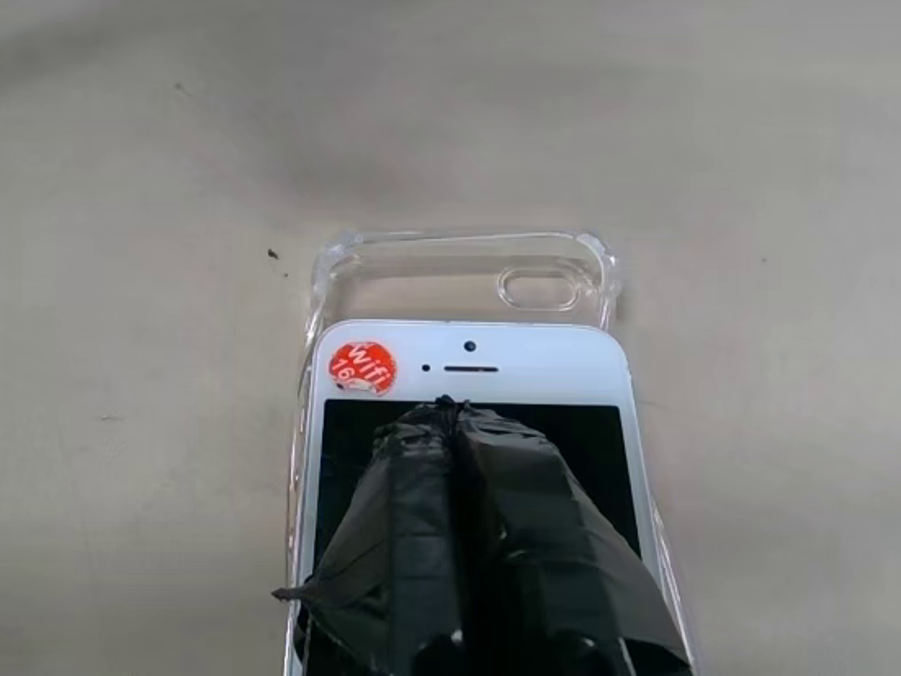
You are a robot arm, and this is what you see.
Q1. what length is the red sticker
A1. 1 cm

